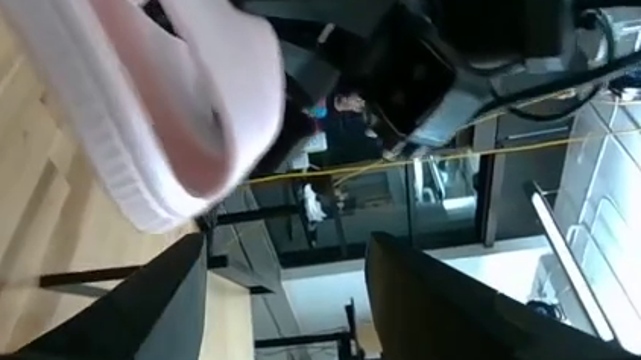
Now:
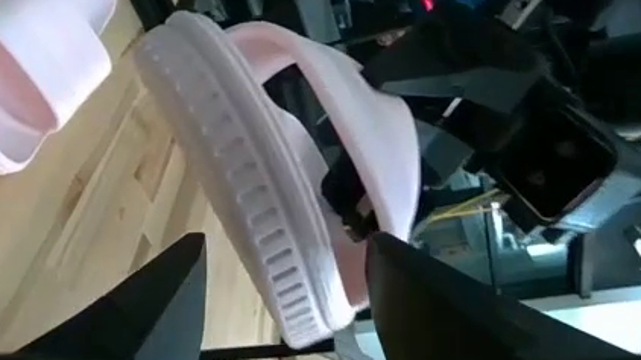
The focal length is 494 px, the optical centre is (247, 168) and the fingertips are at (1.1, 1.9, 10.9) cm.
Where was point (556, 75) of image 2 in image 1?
[423, 8]
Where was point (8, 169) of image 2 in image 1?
out of view
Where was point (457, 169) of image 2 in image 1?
[328, 92]
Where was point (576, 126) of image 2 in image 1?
[428, 50]
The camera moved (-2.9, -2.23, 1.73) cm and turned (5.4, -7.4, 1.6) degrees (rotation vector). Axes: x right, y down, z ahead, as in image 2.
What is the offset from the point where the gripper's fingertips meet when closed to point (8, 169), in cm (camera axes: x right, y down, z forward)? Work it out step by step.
In image 1: out of view, so can't triangulate
Estimated depth ~ 31.5 cm
Right of the camera ~ -15.4 cm
Down from the camera ~ 0.0 cm
Offset = (right, down, depth) - fingertips = (-15.4, 0.0, 31.5) - (1.1, 1.9, 10.9) = (-16.5, -1.9, 20.6) cm
Would the fingertips close on that exact spot? no
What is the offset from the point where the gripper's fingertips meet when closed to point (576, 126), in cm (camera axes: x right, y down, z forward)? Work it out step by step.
In image 1: (428, 50)
Lens distortion: small
Corrected for the turn = (428, 50) rotated by (-5.4, 7.4, -1.6) degrees = (497, 87)
Disparity in x = 497 - 576 = -79 px
Pixels from centre = 497 - 247 = 250 px
Depth = (focal length * move right - pixels from centre * move ahead) / disparity = (494 * (-2.9) - 250 * 1.73) / (-79) = (-1432.6 - 432.5) / (-79) = -1865.1 / (-79) = 23.6 cm
Right of the camera = (x - centre x) * depth / focal length = (576 - 247) * 23.6 / 494 = 15.7 cm
Down from the camera = (y - centre y) * depth / focal length = (126 - 168) * 23.6 / 494 = -2.0 cm
Offset = (right, down, depth) - fingertips = (15.7, -2.0, 23.6) - (1.1, 1.9, 10.9) = (14.6, -3.9, 12.7) cm
Would the fingertips close on that exact spot? no
